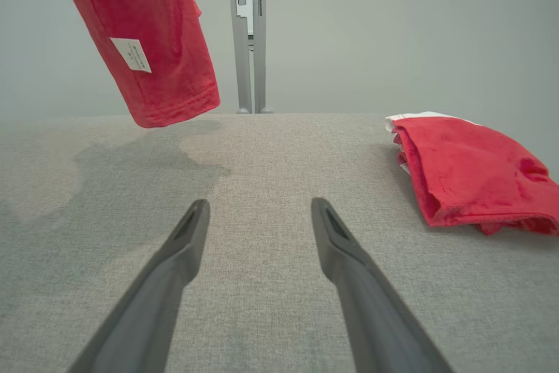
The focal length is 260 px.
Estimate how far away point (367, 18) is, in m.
0.585
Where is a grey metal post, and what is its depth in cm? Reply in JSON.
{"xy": [240, 37], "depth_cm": 63.0}
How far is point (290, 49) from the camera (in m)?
0.642
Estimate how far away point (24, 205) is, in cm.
26.3
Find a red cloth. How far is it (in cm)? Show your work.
Pixel: (171, 94)
Endpoints: (110, 70), (200, 26)
Span in pixels = √((200 − 110)² + (70 − 26)²) = 100 px
Actual span ≈ 8.8 cm
Depth = focal length × actual span / span in pixels = 260 × 8.8 / 100 = 22.9 cm
